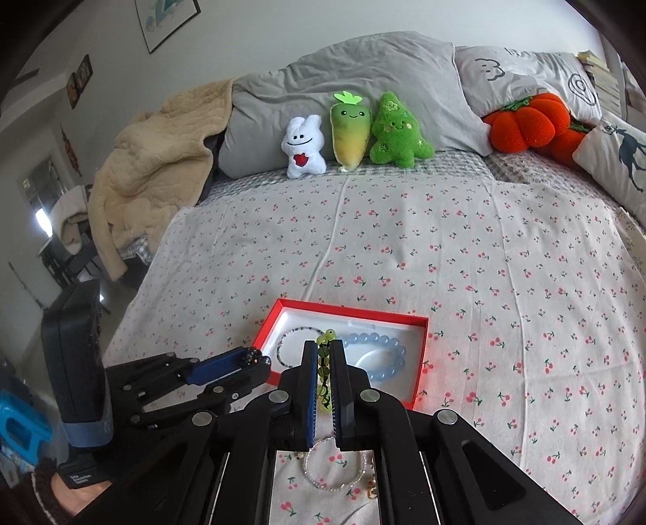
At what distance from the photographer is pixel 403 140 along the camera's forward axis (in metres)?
0.507

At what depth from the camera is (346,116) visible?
52.1 cm

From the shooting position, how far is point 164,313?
42.7cm

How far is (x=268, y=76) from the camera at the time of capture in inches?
25.91

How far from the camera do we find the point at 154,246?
705mm

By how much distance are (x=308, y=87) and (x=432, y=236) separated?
665 mm

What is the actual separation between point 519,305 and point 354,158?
51.6cm

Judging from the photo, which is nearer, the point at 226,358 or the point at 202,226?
the point at 226,358

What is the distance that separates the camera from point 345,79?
573 millimetres

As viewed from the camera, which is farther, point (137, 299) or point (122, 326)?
point (137, 299)

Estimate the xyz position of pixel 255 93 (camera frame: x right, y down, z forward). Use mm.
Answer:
(-252, -698, 690)

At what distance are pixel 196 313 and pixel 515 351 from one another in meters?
0.483

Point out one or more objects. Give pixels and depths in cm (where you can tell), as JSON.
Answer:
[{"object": "beige blanket", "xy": [153, 161], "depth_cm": 69.3}, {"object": "orange pumpkin cushion", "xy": [520, 120]}, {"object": "bed", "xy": [404, 250], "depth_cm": 36.2}]

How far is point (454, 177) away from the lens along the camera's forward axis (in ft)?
1.386

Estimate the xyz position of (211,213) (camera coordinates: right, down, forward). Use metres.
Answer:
(-0.297, -0.188, 0.591)

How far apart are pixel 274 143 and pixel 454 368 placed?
2.432 ft

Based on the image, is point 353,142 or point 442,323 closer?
point 442,323

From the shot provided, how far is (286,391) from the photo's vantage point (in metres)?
0.077
